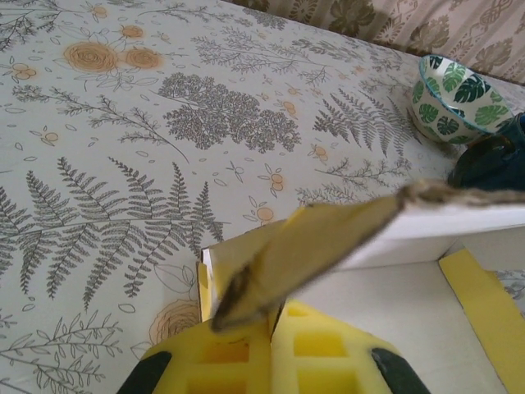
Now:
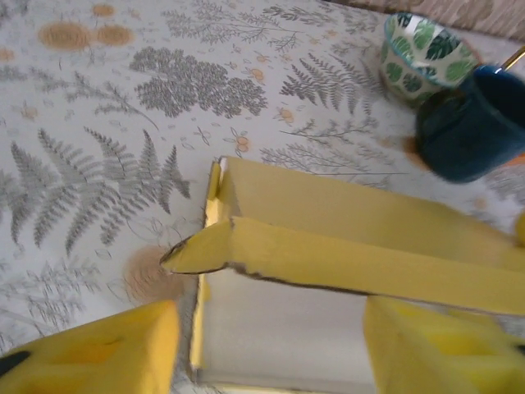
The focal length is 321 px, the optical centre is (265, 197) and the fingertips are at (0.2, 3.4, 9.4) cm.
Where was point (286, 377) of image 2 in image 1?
out of view
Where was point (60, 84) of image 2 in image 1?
[84, 109]
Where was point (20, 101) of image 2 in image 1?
[40, 125]
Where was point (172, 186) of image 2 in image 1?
[204, 228]
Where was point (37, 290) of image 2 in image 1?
[47, 354]
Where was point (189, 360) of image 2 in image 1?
out of view
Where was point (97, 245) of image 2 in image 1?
[120, 297]
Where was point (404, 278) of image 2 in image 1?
out of view
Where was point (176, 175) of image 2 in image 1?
[208, 215]
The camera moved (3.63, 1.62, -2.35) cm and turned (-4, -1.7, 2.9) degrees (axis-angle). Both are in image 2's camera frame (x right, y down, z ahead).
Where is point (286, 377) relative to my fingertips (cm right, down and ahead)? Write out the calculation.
Match in image 1: out of view, so can't triangulate
Depth by eye ~ 19.9 cm
Right of the camera = (x - centre x) * depth / focal length = (286 - 265) * 19.9 / 321 = 1.3 cm
Down from the camera = (y - centre y) * depth / focal length = (377 - 197) * 19.9 / 321 = 11.2 cm
Offset = (right, down, depth) - fingertips = (1.3, 11.2, 19.9) - (0.2, 3.4, 9.4) = (1.1, 7.8, 10.5) cm
Between the fingers? no
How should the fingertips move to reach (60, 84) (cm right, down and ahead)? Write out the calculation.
Match in image 1: (84, 109)
Lens distortion: small
Without the rotation = (84, 109) rotated by (4, 1.7, -2.9) degrees = (88, 95)
Parallax in x = 88 - 60 = 28 px
Pixels from centre = 88 - 265 = -177 px
Depth = (focal length * move right - pixels from centre * move ahead) / parallax = (321 * 3.63 - (-177) * (-2.35)) / 28 = (1165.23 - 415.95) / 28 = 749.28 / 28 = 26.8 cm
Right of the camera ~ -17.3 cm
Down from the camera ~ -9.6 cm
Offset = (right, down, depth) - fingertips = (-17.3, -9.6, 26.8) - (0.2, 3.4, 9.4) = (-17.5, -13.0, 17.4) cm
Between the fingers? no
